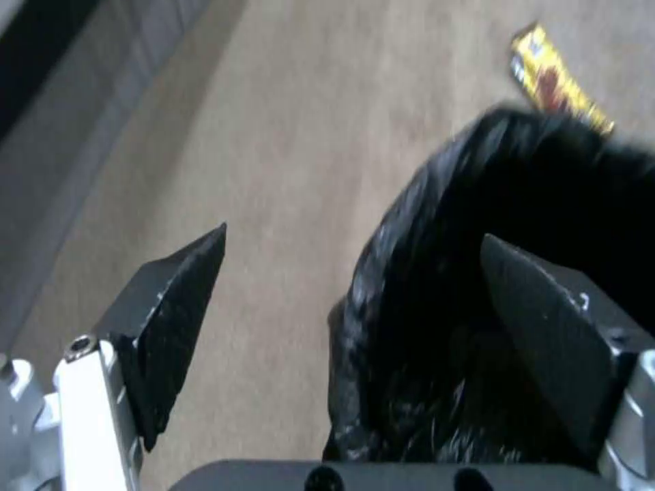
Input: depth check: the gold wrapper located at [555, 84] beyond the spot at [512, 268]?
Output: yes
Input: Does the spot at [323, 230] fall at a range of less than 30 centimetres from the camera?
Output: no
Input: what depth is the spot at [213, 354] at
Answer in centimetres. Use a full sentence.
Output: The spot at [213, 354] sits 44.6 centimetres from the camera.
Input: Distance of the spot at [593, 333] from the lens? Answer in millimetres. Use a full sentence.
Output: The estimated depth of the spot at [593, 333] from the camera is 71 millimetres.
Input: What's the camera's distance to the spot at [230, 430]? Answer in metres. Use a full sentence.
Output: In camera coordinates, the spot at [230, 430] has a depth of 0.410 metres.
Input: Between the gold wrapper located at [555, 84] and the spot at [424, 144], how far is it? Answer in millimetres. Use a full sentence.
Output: The vector from the spot at [424, 144] to the gold wrapper located at [555, 84] has a length of 249 millimetres.
